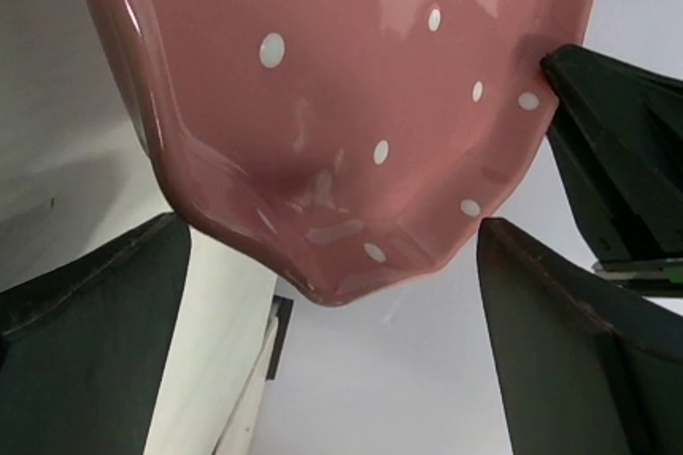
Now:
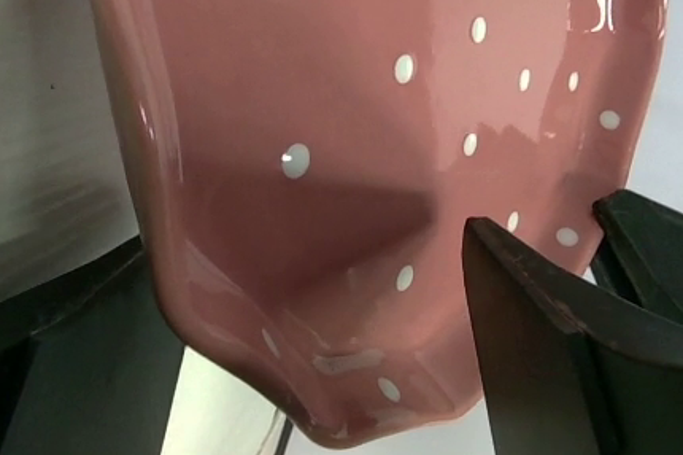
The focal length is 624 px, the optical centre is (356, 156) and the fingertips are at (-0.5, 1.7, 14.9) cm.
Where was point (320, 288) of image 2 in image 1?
[304, 168]
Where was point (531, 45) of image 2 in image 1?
out of view
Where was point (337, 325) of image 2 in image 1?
[324, 199]
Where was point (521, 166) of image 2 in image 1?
[483, 38]
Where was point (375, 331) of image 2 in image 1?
[358, 201]
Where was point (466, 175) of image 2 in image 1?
[430, 50]
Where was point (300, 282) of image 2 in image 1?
[287, 164]
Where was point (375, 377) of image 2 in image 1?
[362, 243]
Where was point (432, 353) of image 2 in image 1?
[412, 217]
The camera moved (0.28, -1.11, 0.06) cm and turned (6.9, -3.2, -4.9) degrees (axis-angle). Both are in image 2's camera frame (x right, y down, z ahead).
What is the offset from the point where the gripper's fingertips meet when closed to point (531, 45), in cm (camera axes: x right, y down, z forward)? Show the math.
In image 1: out of view, so can't triangulate
Depth by eye ≈ 18.8 cm
Right of the camera = (x - centre x) × depth / focal length = (531 - 356) × 18.8 / 624 = 5.3 cm
Down from the camera = (y - centre y) × depth / focal length = (45 - 156) × 18.8 / 624 = -3.3 cm
From the fingertips = (right, down, depth) - fingertips = (5.3, -3.3, 18.8) - (-0.5, 1.7, 14.9) = (5.8, -5.0, 3.9) cm
Would the fingertips close on that exact spot? no
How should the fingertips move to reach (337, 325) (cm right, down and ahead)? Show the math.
In image 1: (324, 199)
Lens distortion: small
With the camera's turn undone = (324, 199) rotated by (-6.9, 3.2, 4.9) degrees = (352, 274)
Shift in y = 274 - 325 = -51 px
Pixels from centre = 274 - 156 = 118 px
Depth = (focal length × move down - pixels from centre × move ahead) / shift = (624 × (-1.11) - 118 × 0.06) / (-51) = (-692.64 - 7.08) / (-51) = -699.72 / (-51) = 13.7 cm
Right of the camera = (x - centre x) × depth / focal length = (337 - 356) × 13.7 / 624 = -0.4 cm
Down from the camera = (y - centre y) × depth / focal length = (325 - 156) × 13.7 / 624 = 3.7 cm
From the fingertips = (right, down, depth) - fingertips = (-0.4, 3.7, 13.7) - (-0.5, 1.7, 14.9) = (0.1, 2.0, -1.2) cm
Would the fingertips close on that exact spot? yes
